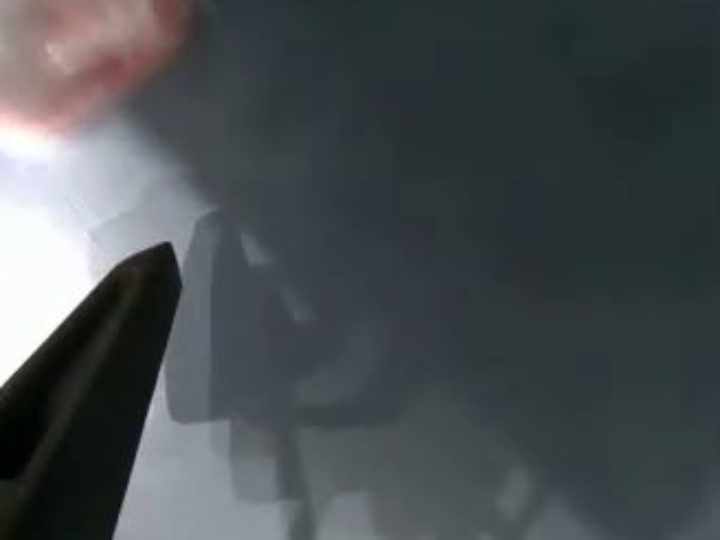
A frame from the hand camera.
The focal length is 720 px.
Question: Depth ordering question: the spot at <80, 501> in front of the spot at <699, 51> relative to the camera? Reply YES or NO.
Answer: YES.

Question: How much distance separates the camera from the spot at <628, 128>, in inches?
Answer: ~7.0 in.

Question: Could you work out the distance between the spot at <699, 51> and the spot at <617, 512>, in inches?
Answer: ~4.8 in.

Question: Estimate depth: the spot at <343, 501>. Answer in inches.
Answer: ~6.6 in.

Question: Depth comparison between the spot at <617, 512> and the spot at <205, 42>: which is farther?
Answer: The spot at <617, 512>.

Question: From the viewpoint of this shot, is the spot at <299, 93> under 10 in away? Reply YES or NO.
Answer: YES.

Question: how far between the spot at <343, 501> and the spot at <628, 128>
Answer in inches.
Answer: ~4.5 in.

